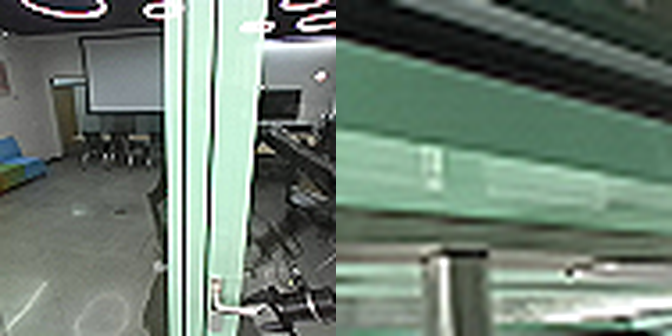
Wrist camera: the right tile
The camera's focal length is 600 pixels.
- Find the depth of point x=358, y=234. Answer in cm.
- 18cm, roughly.
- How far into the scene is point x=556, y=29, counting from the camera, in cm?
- Close to 16cm.
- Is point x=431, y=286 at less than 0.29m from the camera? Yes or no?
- Yes
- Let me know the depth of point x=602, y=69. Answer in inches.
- Roughly 7in.
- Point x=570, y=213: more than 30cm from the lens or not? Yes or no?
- No
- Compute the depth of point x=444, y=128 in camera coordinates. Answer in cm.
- Maybe 14cm.
